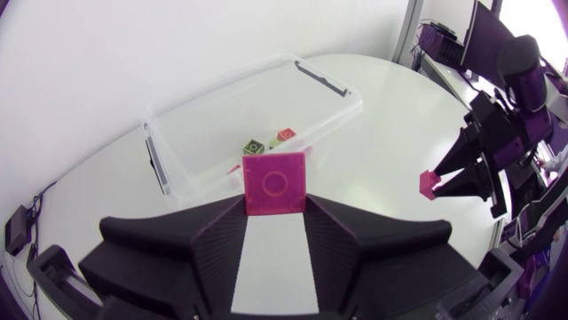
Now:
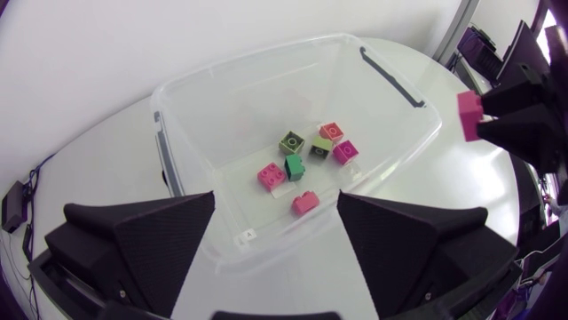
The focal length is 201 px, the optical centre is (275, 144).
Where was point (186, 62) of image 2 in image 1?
[167, 96]
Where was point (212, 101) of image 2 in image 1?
[184, 117]
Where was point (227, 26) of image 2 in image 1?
[197, 62]
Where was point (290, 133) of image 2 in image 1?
[252, 141]
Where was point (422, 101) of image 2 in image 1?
[346, 89]
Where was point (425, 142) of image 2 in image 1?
[342, 116]
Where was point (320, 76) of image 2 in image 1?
[268, 91]
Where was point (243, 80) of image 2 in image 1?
[205, 99]
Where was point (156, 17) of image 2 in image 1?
[140, 59]
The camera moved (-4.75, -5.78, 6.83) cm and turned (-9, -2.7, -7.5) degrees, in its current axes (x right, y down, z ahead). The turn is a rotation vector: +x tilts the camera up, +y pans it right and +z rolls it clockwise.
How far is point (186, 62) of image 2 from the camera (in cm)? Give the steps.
Match in image 1: (167, 96)
Lens distortion: too large to triangulate
Depth by eye ≈ 41.1 cm
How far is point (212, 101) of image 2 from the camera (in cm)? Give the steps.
Match in image 1: (184, 117)
Lens distortion: too large to triangulate
Depth by eye ≈ 22.0 cm
